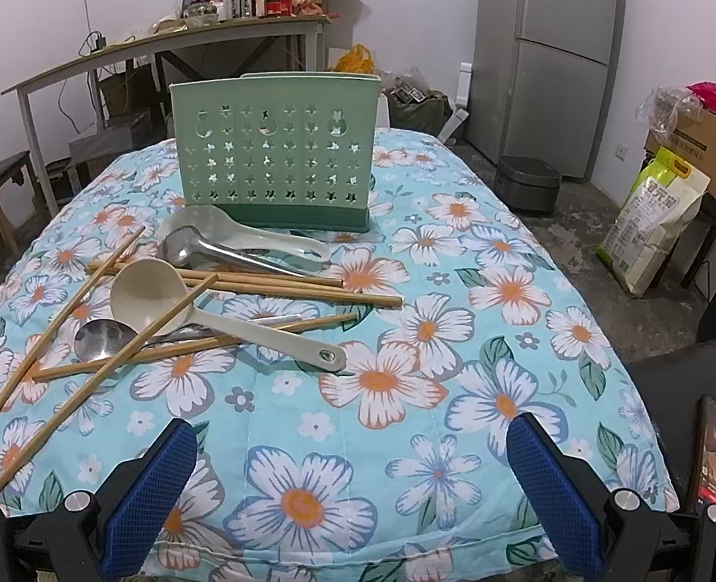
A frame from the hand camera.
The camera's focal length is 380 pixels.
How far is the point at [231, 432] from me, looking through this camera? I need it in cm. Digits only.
18.2

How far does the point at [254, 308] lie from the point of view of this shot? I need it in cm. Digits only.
26.1

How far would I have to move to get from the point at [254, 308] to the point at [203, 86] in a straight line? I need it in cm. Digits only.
19.7

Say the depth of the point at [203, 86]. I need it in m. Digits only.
0.273

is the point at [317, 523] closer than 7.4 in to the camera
yes

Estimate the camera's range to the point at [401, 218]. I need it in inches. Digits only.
14.6

